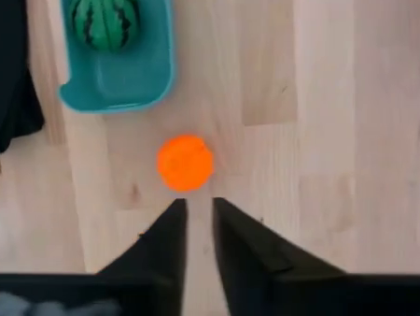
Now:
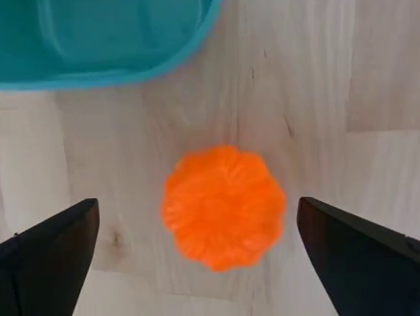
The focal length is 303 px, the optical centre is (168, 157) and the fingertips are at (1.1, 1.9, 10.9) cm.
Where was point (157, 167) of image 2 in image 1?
[155, 150]
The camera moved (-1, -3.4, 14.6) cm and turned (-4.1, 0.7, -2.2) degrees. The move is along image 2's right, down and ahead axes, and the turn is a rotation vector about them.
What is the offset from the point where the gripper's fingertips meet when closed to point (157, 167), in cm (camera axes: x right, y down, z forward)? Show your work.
In image 1: (155, 150)
Lens distortion: small
With the camera's turn undone = (155, 150) rotated by (4.1, -0.7, 2.2) degrees = (152, 128)
Parallax in y = 128 - 167 = -39 px
Pixels from centre = 128 - 157 = -29 px
Depth = (focal length * move down - pixels from centre * move ahead) / parallax = (303 * (-3.4) - (-29) * 14.6) / (-39) = (-1030.2 - (-423.4)) / (-39) = -606.8 / (-39) = 15.6 cm
Right of the camera = (x - centre x) * depth / focal length = (157 - 168) * 15.6 / 303 = -0.6 cm
Down from the camera = (y - centre y) * depth / focal length = (167 - 157) * 15.6 / 303 = 0.5 cm
Offset = (right, down, depth) - fingertips = (-0.6, 0.5, 15.6) - (1.1, 1.9, 10.9) = (-1.7, -1.4, 4.7) cm
Between the fingers? no
